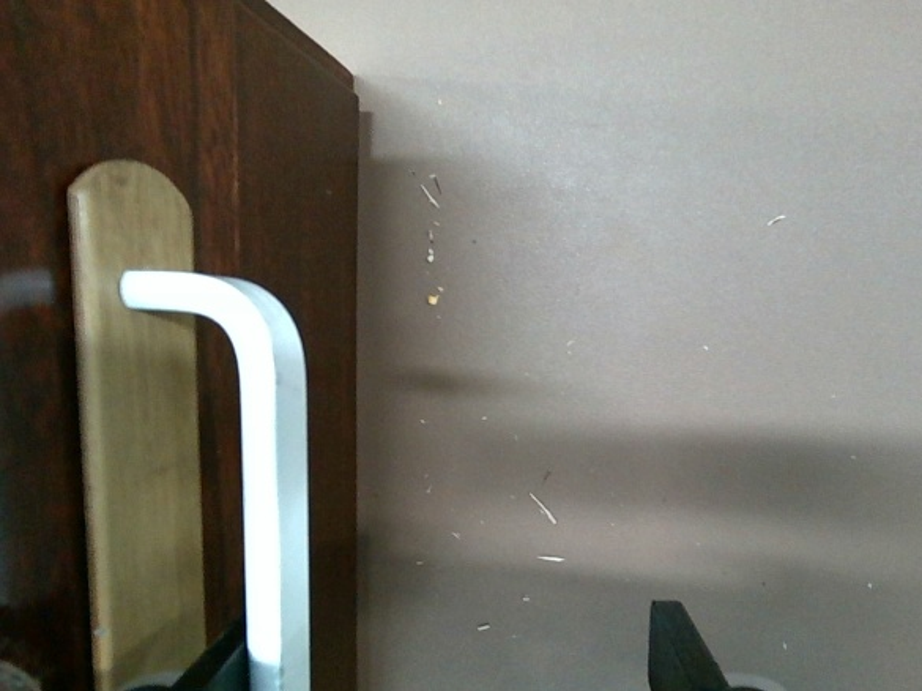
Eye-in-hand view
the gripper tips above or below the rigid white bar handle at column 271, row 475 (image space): below
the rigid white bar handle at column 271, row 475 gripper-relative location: left: 3.4 cm, up: 5.0 cm, back: 4.6 cm
